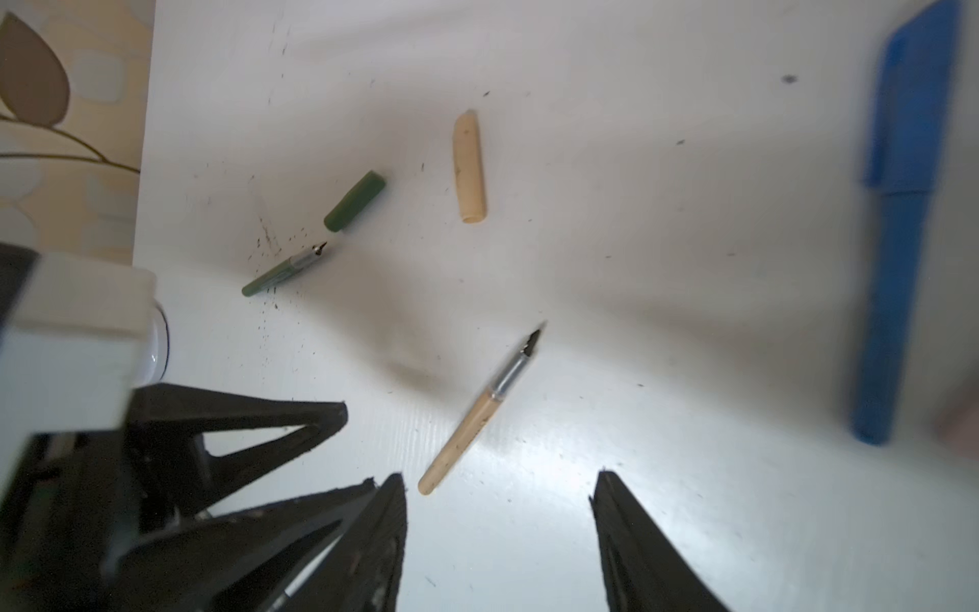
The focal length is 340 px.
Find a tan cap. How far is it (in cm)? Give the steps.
Pixel: (469, 167)
Opposite edges: (463, 113), (473, 223)
Size in the image = sqrt((473 - 463)**2 + (223 - 113)**2) = 110 px
Actual size ~ 6.1 cm
Depth = focal length * actual size / size in the image = 340 * 6.1 / 110 = 18.9 cm
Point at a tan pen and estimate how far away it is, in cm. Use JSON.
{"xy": [477, 418], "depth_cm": 20.2}
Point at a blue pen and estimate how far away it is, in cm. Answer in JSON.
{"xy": [895, 265], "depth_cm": 11.6}
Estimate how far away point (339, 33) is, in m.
0.269
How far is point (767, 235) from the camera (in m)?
0.139
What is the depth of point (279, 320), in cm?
29.9
